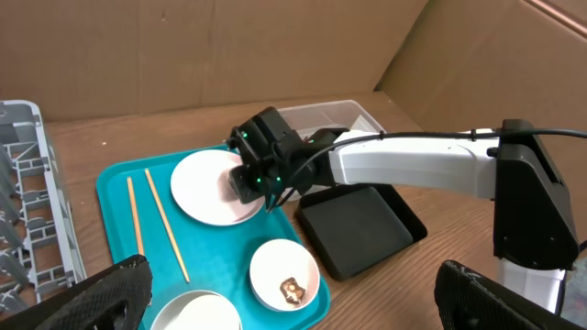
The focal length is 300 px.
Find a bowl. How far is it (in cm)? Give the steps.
Position in the image: (282, 261)
Edge pixels: (284, 239), (284, 311)
Apparent span = 311 - 239 = 72 px
Actual span: about 11.6 cm
Depth = focal length * actual span / apparent span = 300 * 11.6 / 72 = 48.3 cm
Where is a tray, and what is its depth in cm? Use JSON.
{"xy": [218, 247], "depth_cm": 53.0}
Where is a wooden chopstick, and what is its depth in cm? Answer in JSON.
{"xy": [148, 173], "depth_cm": 58.0}
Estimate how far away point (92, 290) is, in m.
0.07
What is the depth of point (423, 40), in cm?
96.9
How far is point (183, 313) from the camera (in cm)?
42.9
